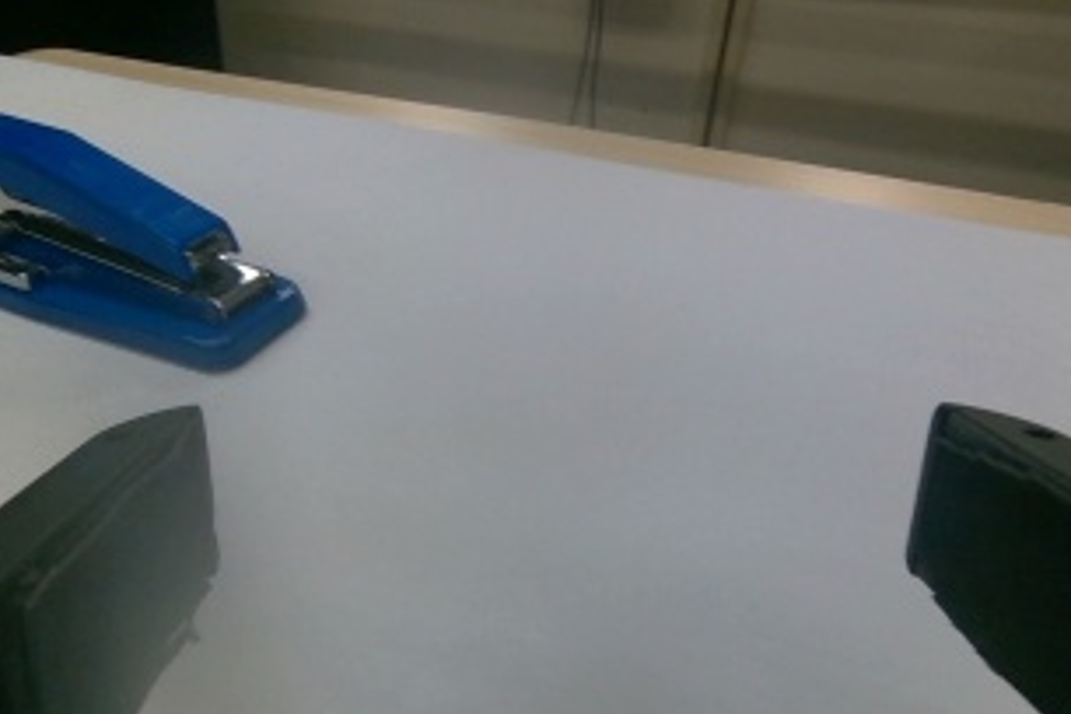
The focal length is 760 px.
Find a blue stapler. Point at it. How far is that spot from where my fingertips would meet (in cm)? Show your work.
Where the fingertips would meet: pixel (552, 428), depth ≈ 11.2 cm
Blue stapler: pixel (103, 257), depth ≈ 26.1 cm
Forward = object depth − fingertip depth = 26.1 − 11.2 = 14.9 cm
Right of the fingertips ≈ -14.3 cm
Down from the fingertips ≈ -5.0 cm
Total distance = √(forward² + right² + down²) = √(14.9² + (-14.3)² + (-5.0)²) = 21.2 cm
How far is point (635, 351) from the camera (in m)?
0.260
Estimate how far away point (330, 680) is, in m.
0.162
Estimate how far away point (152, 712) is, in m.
0.156
